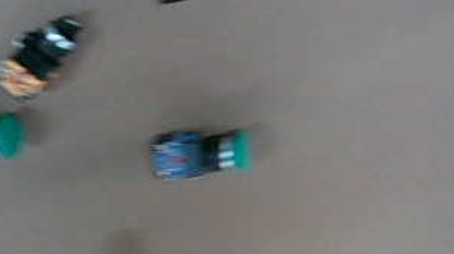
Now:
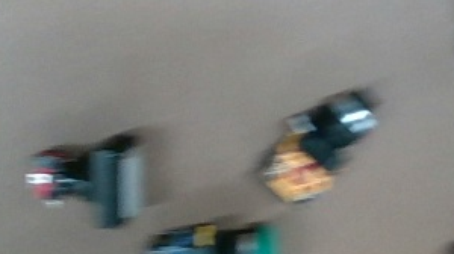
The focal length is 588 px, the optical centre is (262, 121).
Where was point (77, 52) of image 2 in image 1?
out of view
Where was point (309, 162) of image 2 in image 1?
[23, 69]
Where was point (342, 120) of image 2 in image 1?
[49, 38]
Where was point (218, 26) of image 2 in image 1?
out of view
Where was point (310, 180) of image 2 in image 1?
[26, 82]
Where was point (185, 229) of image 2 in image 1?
out of view
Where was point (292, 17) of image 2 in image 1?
out of view
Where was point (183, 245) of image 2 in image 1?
out of view
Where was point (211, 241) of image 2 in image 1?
out of view
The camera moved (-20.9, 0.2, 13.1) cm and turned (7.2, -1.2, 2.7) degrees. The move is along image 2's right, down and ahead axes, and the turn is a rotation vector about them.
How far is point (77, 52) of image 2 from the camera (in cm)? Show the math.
Match in image 1: out of view, so can't triangulate
Depth ~ 34.6 cm
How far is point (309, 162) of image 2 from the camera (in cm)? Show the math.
Match in image 1: (23, 69)
Lens distortion: small
Without the rotation = (23, 69) rotated by (-7.2, 1.2, -2.7) degrees = (37, 154)
Parallax in x = 37 - 309 = -272 px
Pixels from centre = 37 - 262 = -225 px
Depth = (focal length * move right - pixels from centre * move ahead) / parallax = (588 * (-20.9) - (-225) * 13.1) / (-272) = (-12289.2 - (-2947.5)) / (-272) = -9341.7 / (-272) = 34.3 cm
